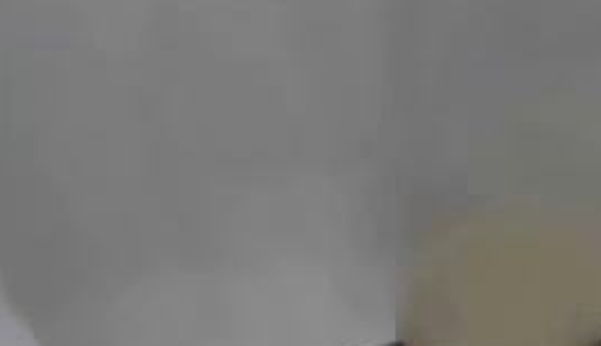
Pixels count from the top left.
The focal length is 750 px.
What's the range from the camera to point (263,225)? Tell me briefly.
Its depth is about 24.0 centimetres.
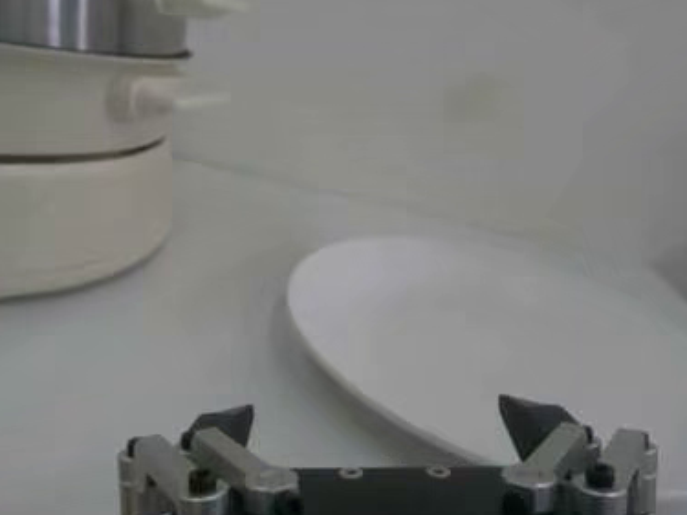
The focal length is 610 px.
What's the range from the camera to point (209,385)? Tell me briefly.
Its depth is about 32.6 centimetres.
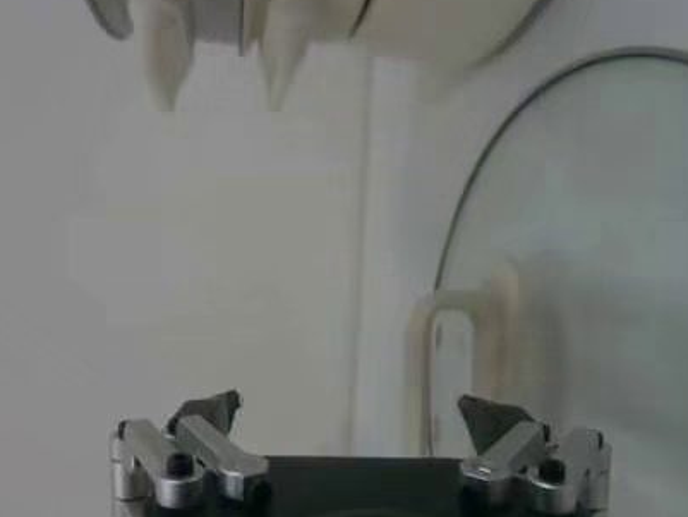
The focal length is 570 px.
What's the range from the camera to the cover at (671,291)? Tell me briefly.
Its depth is about 20.0 centimetres.
